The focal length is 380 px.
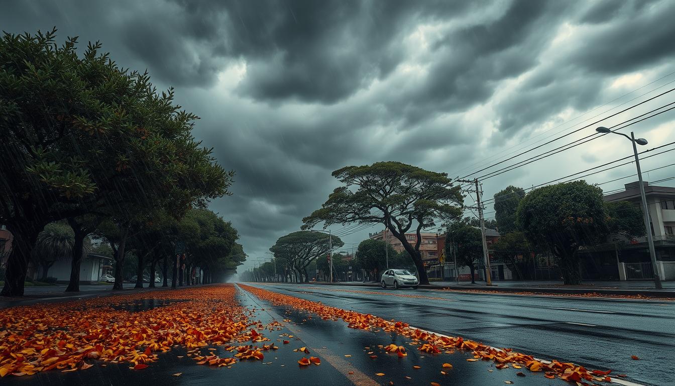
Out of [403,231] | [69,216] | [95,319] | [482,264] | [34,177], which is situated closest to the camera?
[95,319]

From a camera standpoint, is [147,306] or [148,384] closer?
[148,384]

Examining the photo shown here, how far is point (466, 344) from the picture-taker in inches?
212

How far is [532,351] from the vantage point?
5258mm

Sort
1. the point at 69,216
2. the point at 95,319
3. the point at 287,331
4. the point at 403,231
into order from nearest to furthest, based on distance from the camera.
the point at 287,331
the point at 95,319
the point at 69,216
the point at 403,231

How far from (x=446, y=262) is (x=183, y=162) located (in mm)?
47885

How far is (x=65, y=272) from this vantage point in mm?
53531

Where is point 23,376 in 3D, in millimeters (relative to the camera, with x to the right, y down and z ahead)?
(-3197, 1863, 3877)

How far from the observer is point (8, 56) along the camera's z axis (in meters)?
11.3

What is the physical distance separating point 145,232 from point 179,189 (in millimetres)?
21140

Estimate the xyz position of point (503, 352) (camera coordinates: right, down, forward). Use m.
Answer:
(2.16, 2.07, 4.93)

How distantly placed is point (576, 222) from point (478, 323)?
2085 cm

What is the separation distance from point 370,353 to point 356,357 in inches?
11.6

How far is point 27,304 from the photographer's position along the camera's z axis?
45.3 feet

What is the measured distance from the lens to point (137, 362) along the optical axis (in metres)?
4.57

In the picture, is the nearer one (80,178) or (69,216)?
(80,178)

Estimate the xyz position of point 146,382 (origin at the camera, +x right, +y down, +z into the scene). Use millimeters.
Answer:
(-1895, 1880, 3787)

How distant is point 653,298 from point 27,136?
2448cm

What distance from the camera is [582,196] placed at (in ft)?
83.5

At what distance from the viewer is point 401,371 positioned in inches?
165

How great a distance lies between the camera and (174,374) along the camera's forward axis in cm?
407

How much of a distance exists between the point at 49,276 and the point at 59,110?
5424cm
